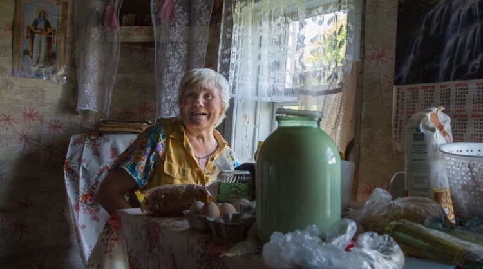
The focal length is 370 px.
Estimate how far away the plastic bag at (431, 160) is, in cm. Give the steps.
Edges: (444, 108), (448, 219)
True size ~ 24.5 cm
Apparent size = sqrt((448 - 444)**2 + (219 - 108)**2) = 111 px
Distance = focal length * true size / apparent size = 370 * 24.5 / 111 = 81.7 cm
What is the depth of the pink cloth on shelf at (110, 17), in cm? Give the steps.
Edges: (110, 5), (111, 30)
True size ~ 18.1 cm
Apparent size = sqrt((111 - 110)**2 + (30 - 5)**2) = 25 px
Distance = focal length * true size / apparent size = 370 * 18.1 / 25 = 267.9 cm
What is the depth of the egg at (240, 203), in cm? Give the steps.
Edges: (236, 210), (248, 200)
True size ~ 3.4 cm
Apparent size = sqrt((248 - 236)**2 + (210 - 200)**2) = 16 px
Distance = focal length * true size / apparent size = 370 * 3.4 / 16 = 78.6 cm
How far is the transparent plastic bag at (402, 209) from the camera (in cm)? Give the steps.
Edges: (349, 218), (431, 199)
True size ~ 15.5 cm
Apparent size = sqrt((431 - 349)**2 + (218 - 199)**2) = 84 px
Distance = focal length * true size / apparent size = 370 * 15.5 / 84 = 68.3 cm
